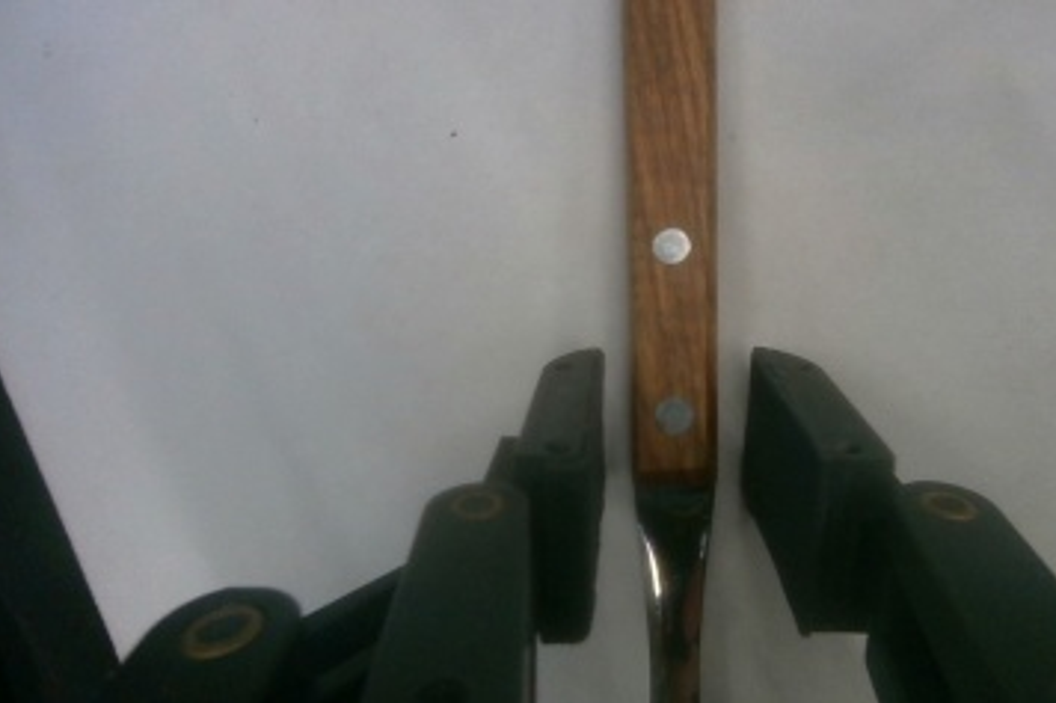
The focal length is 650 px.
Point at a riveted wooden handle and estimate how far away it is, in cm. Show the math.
Pixel: (671, 179)
Edges: (633, 355), (716, 355)
Apparent size = 716 − 633 = 83 px
True size ≈ 1.3 cm
Distance from the camera = focal length × true size ÷ apparent size = 650 × 1.3 ÷ 83 = 10.2 cm
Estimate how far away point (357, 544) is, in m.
0.116
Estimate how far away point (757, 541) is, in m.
0.110
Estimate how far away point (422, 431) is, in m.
0.117
